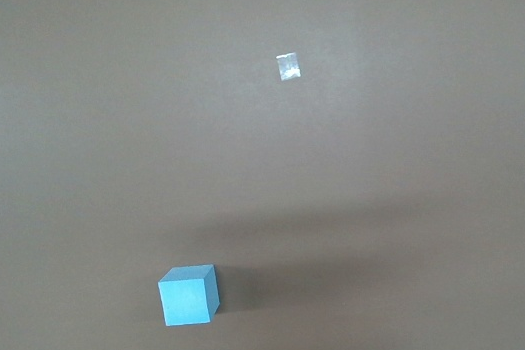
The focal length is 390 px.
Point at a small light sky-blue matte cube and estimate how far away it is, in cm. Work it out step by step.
Position in the image: (187, 288)
Edge pixels: (185, 267), (192, 323)
Apparent size = sqrt((192 - 185)^2 + (323 - 267)^2) = 56 px
Real size ≈ 7.8 cm
Distance from the camera = focal length * real size / apparent size = 390 * 7.8 / 56 = 54.3 cm
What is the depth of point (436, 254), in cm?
54.4
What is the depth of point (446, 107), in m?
0.499
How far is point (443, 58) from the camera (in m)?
0.485
